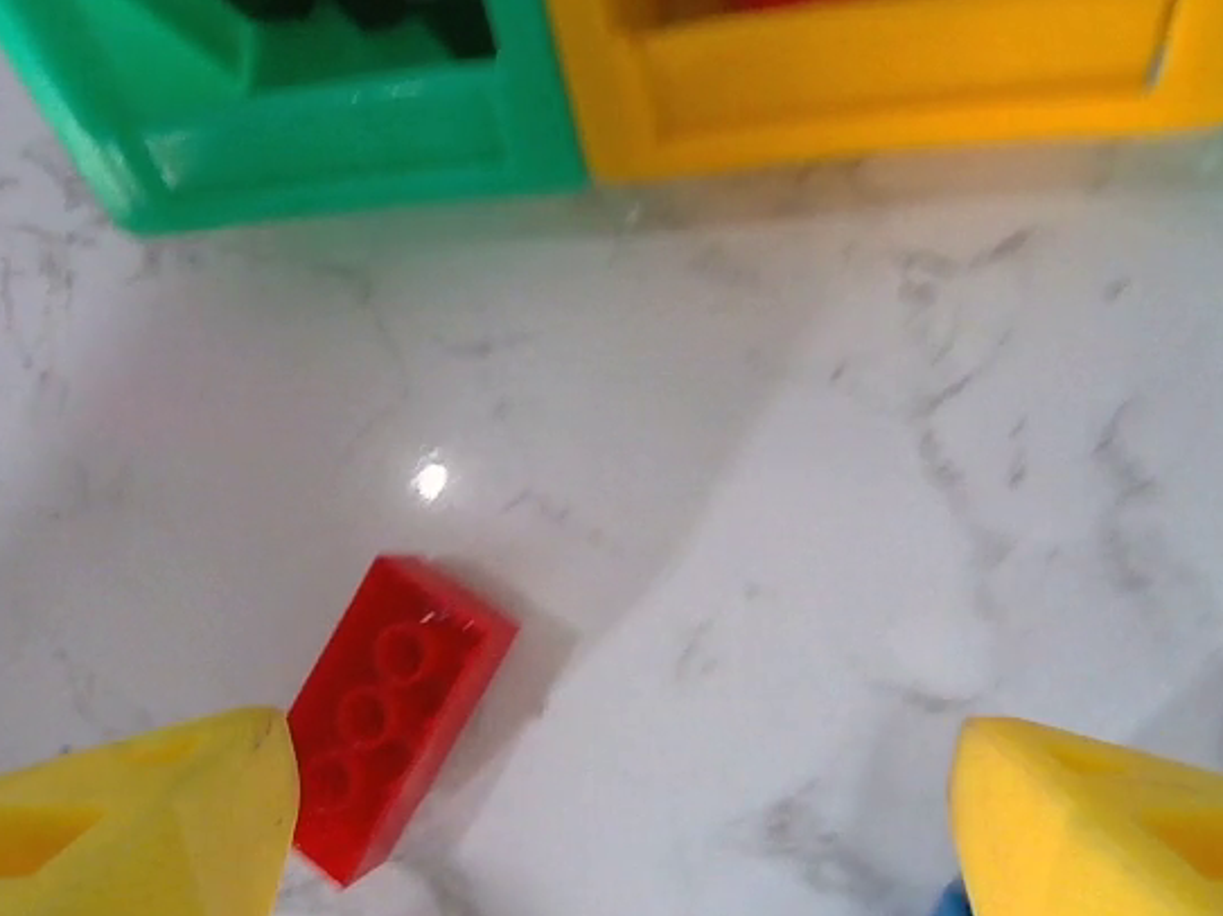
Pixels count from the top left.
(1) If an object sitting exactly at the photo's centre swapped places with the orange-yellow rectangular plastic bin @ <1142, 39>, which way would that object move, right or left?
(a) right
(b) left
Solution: (a)
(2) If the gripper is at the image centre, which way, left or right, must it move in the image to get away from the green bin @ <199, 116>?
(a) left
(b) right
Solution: (b)
